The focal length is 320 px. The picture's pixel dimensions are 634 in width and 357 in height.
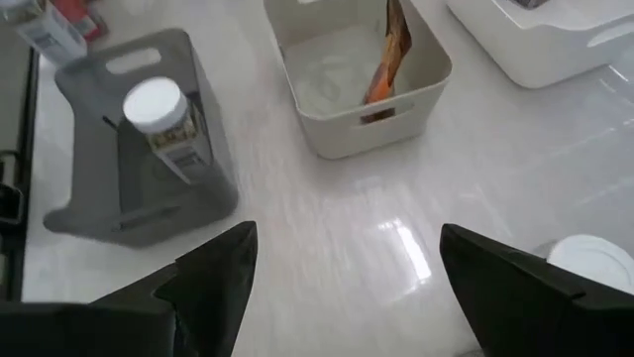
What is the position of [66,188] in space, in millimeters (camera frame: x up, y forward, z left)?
(-9, 355, 285)

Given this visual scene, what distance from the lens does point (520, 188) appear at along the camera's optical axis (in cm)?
30.0

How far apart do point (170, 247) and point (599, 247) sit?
0.328 m

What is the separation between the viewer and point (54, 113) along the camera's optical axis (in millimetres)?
410

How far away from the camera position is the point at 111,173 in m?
0.338

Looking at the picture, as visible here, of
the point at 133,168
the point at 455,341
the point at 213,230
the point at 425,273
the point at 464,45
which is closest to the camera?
the point at 455,341

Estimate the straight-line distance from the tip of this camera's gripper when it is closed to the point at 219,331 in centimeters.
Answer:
5.1

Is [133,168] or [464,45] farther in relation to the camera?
[464,45]

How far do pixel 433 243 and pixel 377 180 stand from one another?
3.08 inches

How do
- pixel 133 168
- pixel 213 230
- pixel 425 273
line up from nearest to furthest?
pixel 425 273 < pixel 213 230 < pixel 133 168

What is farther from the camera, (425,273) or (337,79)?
(337,79)

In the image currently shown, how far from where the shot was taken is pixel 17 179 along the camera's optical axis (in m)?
0.365

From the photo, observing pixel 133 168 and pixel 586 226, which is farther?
pixel 133 168

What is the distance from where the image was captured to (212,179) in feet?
0.825

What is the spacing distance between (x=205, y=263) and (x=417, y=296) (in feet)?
0.767

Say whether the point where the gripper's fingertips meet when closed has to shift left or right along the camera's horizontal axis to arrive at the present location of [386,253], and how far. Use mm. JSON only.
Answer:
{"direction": "right", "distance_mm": 46}

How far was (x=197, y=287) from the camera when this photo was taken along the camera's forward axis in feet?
0.213

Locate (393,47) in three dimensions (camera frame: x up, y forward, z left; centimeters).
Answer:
(10.9, 26.2, -5.7)

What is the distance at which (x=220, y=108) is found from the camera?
1.258 feet

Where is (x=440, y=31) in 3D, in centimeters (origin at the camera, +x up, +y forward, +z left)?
(18.9, 40.6, -14.8)

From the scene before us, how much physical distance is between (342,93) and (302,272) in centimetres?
20.5

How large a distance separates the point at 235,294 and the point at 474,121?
32.7 cm

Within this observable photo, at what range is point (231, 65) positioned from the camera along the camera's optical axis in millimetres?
417

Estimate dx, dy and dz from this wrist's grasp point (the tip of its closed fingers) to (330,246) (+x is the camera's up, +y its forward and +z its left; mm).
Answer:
(-41, 185, 4)

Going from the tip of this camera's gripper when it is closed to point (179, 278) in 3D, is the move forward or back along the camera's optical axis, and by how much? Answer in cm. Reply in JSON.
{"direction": "back", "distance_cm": 4.3}

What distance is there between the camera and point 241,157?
350mm

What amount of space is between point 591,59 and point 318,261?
0.341m
